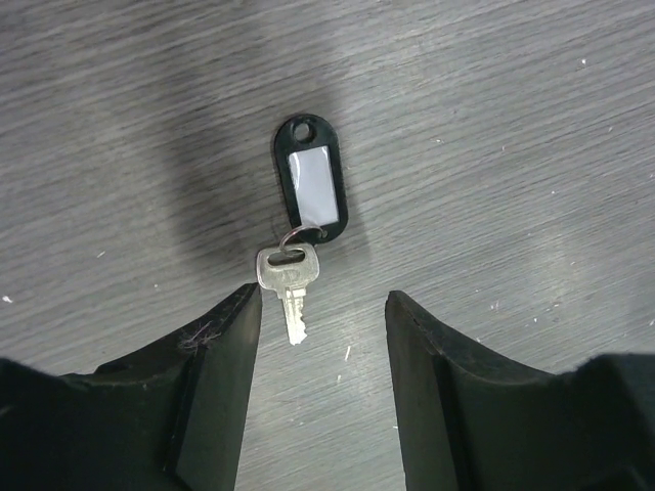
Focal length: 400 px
Question: Would the silver key at (291, 281) need to move right to be level horizontally with the gripper, the gripper staying put?
Answer: yes

Question: Judging by the image, which way, down or up, should the silver key at (291, 281) go to reach the black tag at (311, 184)?
Answer: up

